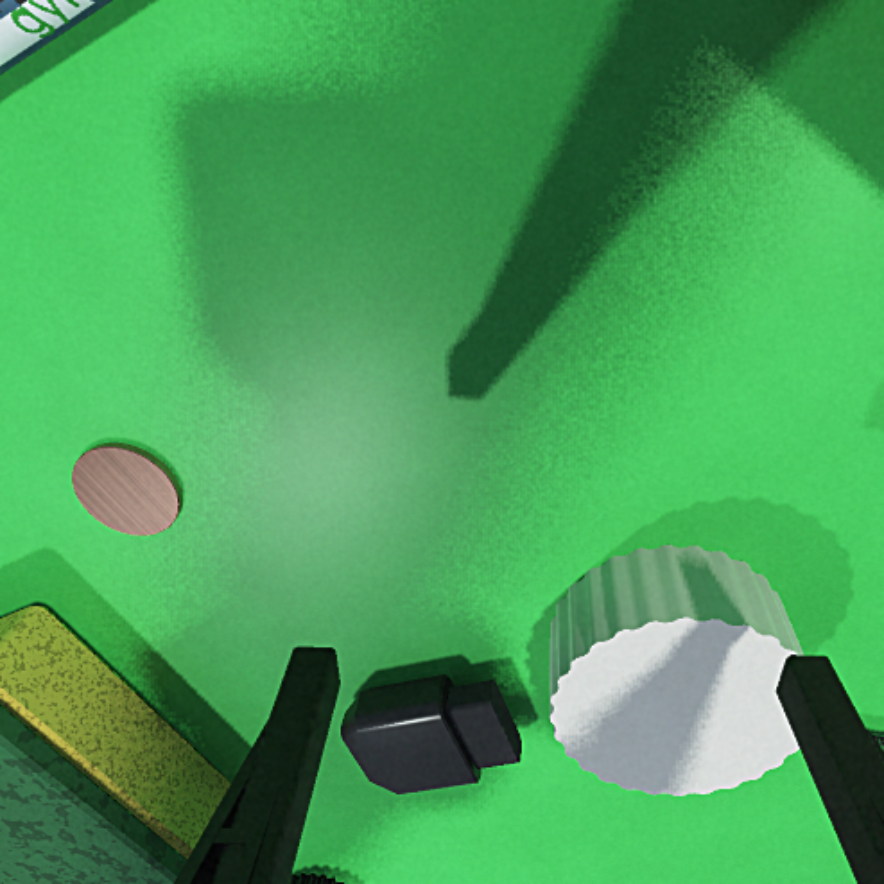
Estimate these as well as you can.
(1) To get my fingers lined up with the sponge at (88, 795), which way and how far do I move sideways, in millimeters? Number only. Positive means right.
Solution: -99
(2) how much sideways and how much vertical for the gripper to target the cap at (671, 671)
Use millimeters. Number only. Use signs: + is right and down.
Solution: (+23, +22)
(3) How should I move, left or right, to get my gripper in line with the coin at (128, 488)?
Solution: left
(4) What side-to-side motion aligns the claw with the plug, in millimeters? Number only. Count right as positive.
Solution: -25
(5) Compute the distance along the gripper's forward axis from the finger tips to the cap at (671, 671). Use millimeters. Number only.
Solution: 19
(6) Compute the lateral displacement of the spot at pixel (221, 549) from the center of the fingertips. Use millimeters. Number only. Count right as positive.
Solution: -69
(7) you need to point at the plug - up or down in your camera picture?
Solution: down
